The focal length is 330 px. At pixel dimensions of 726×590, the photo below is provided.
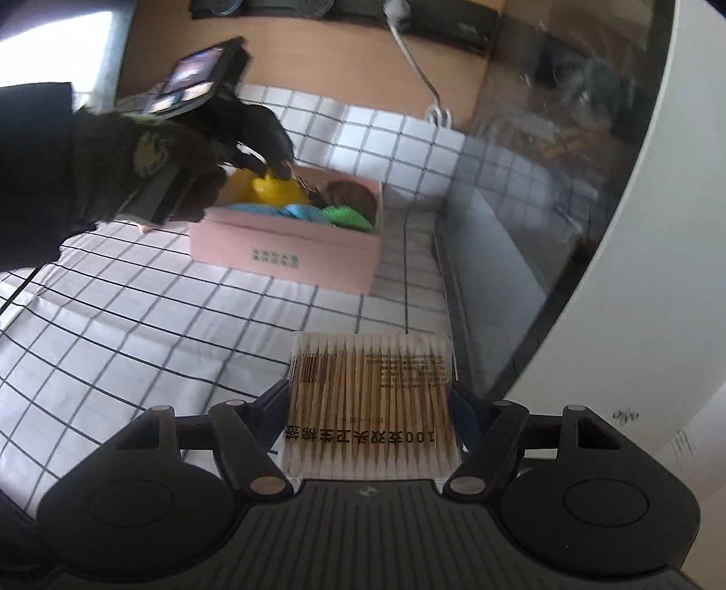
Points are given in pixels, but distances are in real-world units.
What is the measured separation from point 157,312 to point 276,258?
12.9 cm

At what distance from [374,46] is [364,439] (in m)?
0.539

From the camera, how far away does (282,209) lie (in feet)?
1.202

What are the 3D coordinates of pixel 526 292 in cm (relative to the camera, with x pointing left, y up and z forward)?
(-9.3, 0.4, 18.4)

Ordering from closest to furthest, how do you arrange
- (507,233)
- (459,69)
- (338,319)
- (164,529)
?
(164,529) < (507,233) < (338,319) < (459,69)

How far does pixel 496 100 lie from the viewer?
1.052ft

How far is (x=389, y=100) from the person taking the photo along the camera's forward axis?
0.462 meters

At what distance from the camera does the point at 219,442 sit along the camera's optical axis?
69 mm

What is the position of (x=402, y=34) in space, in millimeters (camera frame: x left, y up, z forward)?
(-54, 399, 402)

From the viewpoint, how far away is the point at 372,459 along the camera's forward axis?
9.9 centimetres

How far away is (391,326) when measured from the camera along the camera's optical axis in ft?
1.074

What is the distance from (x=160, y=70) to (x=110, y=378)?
1.784ft

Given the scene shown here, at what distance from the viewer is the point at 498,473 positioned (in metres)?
0.057

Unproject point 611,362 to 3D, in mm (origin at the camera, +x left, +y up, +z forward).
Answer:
(-131, -34, 147)

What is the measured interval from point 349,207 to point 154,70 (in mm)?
460

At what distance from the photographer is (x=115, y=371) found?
0.679ft

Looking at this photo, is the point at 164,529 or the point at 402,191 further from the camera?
the point at 402,191

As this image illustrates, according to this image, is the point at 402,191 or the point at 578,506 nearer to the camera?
the point at 578,506

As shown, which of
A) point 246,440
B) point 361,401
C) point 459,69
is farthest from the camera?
point 459,69

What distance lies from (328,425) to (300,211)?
308 mm

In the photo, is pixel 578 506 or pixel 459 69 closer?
pixel 578 506

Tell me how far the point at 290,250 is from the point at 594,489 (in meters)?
0.315

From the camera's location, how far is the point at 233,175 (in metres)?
0.395
